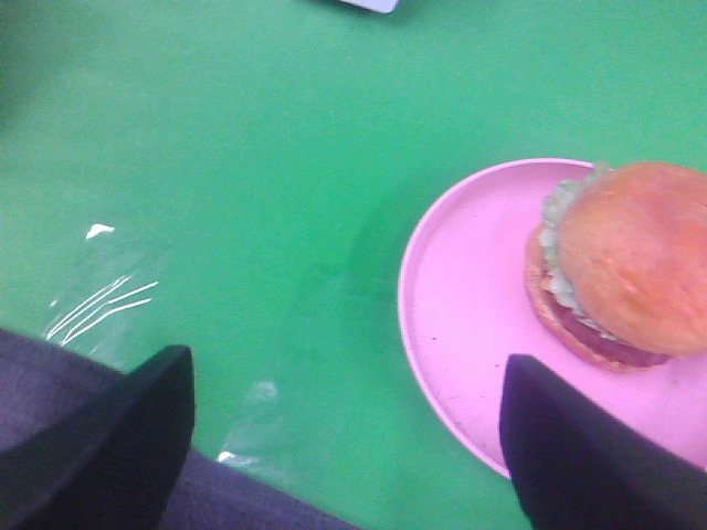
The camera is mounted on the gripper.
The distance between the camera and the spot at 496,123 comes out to 405 mm.
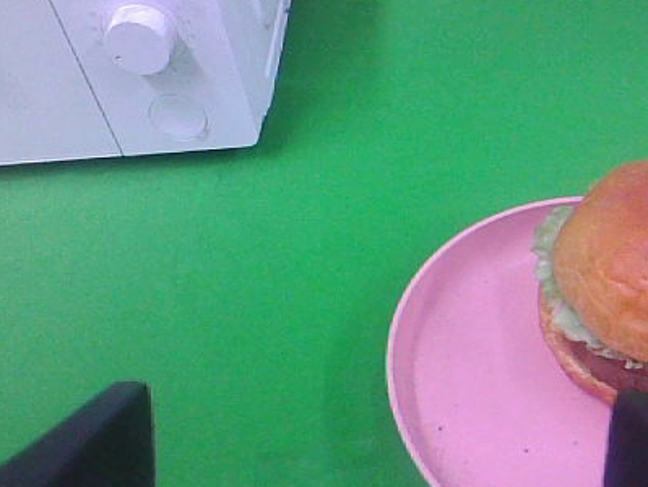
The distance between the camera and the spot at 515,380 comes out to 403 mm.
